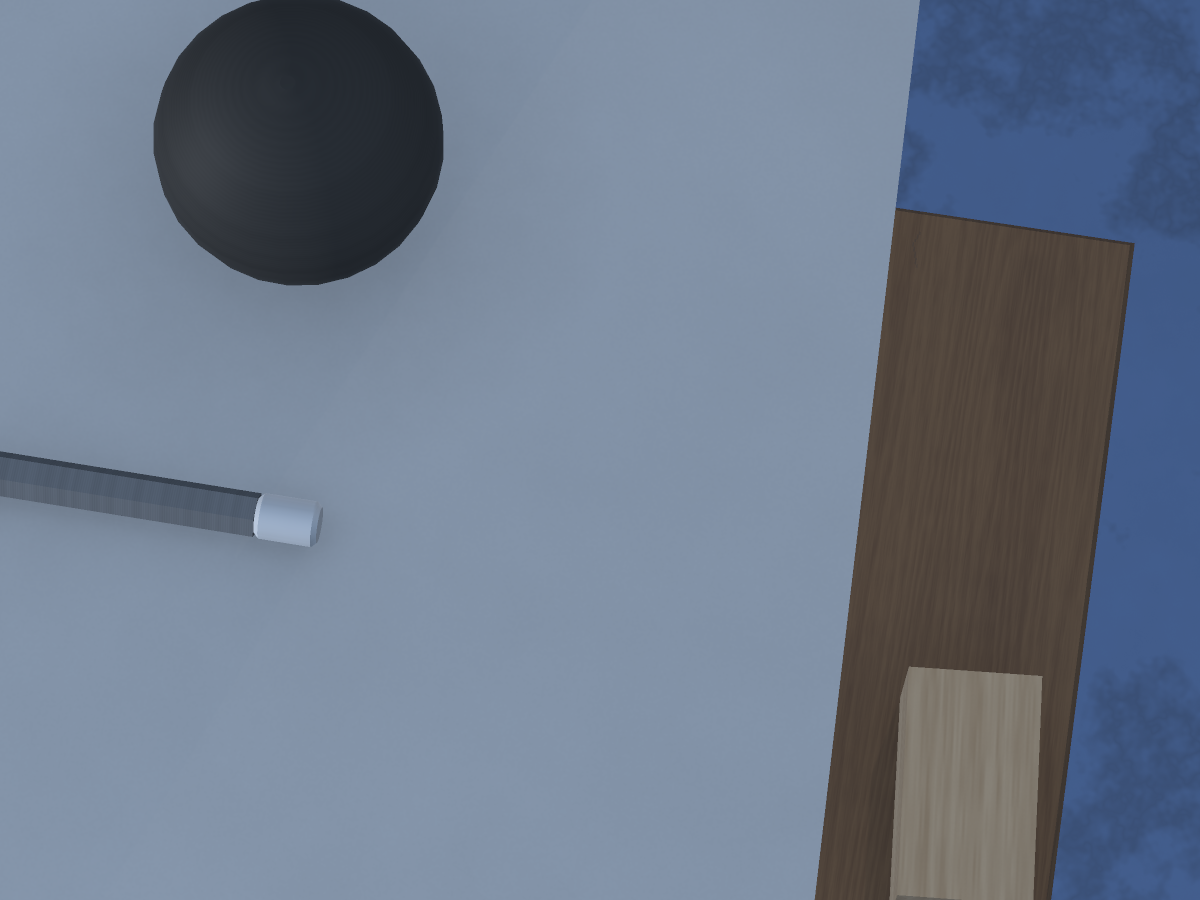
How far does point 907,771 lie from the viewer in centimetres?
143.9

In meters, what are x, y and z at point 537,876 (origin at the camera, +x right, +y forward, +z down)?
(-0.012, 0.747, 0.082)

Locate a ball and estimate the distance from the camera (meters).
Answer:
(298, 140), 0.736 meters

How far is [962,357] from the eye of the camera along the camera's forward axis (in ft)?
5.049

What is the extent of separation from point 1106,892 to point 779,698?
1631 millimetres

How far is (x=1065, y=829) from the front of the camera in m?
2.364

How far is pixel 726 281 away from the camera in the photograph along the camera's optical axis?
0.785 m

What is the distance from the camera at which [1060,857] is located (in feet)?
7.737

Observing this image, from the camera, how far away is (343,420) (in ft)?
2.546

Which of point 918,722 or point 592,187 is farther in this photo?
point 918,722

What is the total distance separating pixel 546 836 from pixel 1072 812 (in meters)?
1.650

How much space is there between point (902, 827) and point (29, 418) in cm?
70.9

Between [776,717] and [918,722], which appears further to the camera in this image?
[918,722]

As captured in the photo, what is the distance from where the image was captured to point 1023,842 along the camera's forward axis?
1.431m

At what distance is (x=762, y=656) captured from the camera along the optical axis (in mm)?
761

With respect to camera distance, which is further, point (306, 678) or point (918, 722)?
point (918, 722)

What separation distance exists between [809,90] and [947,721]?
26.60 inches

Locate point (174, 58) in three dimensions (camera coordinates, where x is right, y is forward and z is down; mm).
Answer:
(-87, 800, -80)
